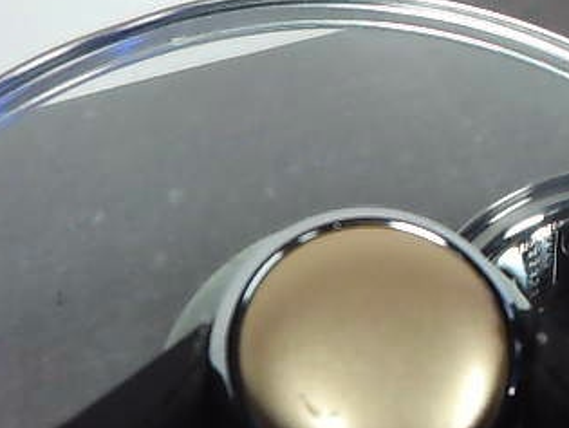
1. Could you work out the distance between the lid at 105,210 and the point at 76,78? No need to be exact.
54 centimetres
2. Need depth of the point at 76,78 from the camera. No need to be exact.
18 centimetres
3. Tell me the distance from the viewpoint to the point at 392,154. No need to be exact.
69 centimetres
